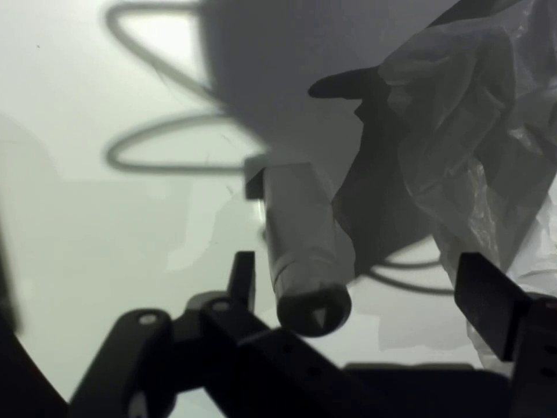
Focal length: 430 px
**Say how far the spot at pixel <413, 197> is from the spot at pixel <349, 288>. Give it in cm. Answer in a sentence.**
The spot at pixel <413, 197> and the spot at pixel <349, 288> are 11.9 centimetres apart.

**Say how far the spot at pixel <493, 110> is from the spot at pixel <545, 335>. Give it in cm. Answer in a sentence.**
The spot at pixel <493, 110> and the spot at pixel <545, 335> are 12.2 centimetres apart.

**Say how far the spot at pixel <400, 61> is from the spot at pixel <279, 166>. Give it in cm. Answer in a sentence.**
The spot at pixel <400, 61> and the spot at pixel <279, 166> are 9.9 centimetres apart.

